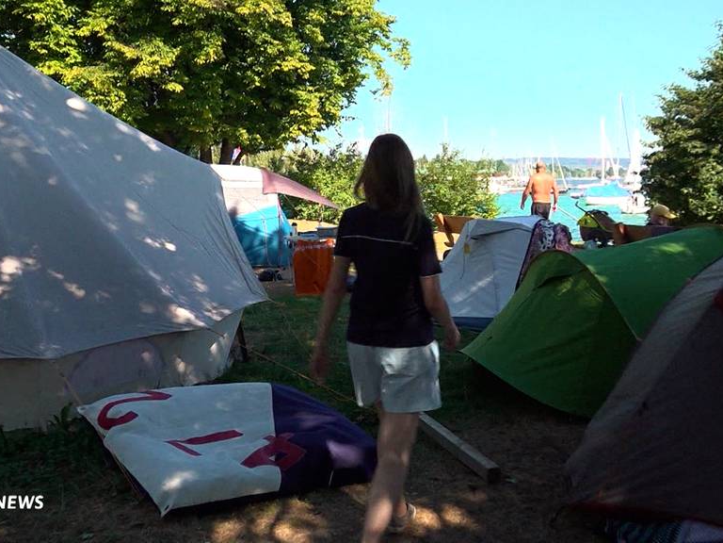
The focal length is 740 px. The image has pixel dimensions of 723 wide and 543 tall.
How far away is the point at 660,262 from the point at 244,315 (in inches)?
244

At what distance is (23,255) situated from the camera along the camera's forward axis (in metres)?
5.40

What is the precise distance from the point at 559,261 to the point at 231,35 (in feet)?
54.0

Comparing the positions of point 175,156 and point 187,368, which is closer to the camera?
point 187,368

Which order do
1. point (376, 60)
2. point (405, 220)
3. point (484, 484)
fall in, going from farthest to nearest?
point (376, 60), point (484, 484), point (405, 220)

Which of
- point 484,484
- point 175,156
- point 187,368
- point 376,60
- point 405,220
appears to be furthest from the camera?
point 376,60

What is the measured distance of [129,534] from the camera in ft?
12.7

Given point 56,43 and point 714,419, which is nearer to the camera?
point 714,419

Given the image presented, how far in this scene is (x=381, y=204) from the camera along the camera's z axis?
10.7 ft

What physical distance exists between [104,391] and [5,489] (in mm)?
1184

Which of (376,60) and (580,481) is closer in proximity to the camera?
(580,481)

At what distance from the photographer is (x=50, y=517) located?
162 inches

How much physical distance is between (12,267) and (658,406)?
14.3ft

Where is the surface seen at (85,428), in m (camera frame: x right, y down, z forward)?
(-1.91, 1.08, 5.12)

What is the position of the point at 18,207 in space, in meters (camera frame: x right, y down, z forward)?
(-2.58, -0.48, 5.57)

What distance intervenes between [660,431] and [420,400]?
3.82ft

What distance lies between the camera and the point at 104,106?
19065 millimetres

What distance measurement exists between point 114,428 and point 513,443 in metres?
2.68

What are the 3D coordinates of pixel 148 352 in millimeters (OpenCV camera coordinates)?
(-1671, 631, 5802)

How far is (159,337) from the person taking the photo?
5868 mm

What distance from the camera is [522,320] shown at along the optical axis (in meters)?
6.05

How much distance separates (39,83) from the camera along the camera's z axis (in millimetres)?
6734

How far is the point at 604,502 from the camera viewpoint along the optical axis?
3.53m
